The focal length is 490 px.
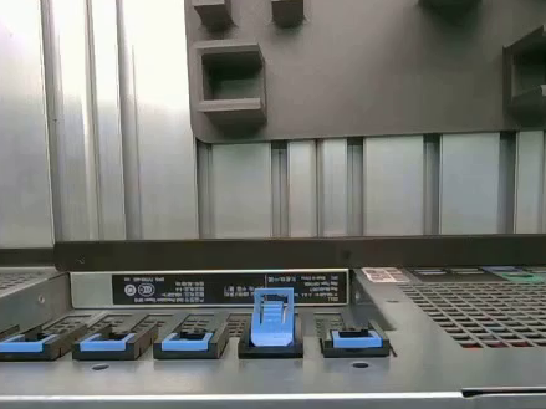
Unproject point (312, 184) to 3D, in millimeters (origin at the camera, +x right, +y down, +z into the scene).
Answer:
(21, -10, 260)

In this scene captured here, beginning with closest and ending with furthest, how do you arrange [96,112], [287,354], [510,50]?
[287,354], [510,50], [96,112]

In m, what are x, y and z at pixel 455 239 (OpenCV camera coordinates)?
(0.092, 0.018, 0.242)

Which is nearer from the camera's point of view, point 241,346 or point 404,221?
point 241,346

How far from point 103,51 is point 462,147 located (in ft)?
0.639

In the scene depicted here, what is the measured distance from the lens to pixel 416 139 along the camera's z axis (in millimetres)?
258

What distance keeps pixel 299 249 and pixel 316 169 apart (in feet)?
0.145

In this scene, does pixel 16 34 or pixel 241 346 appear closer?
pixel 241 346

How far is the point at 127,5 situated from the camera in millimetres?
263

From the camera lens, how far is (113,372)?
0.353ft

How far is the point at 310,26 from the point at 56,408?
8.51 inches

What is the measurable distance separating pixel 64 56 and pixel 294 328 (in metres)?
0.211

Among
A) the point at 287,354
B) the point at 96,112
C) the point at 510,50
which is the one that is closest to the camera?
the point at 287,354

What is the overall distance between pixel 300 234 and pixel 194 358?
0.492 ft

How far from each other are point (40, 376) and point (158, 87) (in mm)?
185

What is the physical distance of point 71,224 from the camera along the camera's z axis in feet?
0.871

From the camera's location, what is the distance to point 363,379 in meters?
0.100

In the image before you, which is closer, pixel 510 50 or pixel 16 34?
pixel 510 50

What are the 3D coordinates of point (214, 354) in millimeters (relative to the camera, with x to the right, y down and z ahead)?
(-14, 36, 115)

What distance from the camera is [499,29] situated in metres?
0.250

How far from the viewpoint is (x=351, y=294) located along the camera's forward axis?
0.796 feet

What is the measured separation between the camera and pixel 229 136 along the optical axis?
10.12 inches

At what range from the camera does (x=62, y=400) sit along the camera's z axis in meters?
0.094
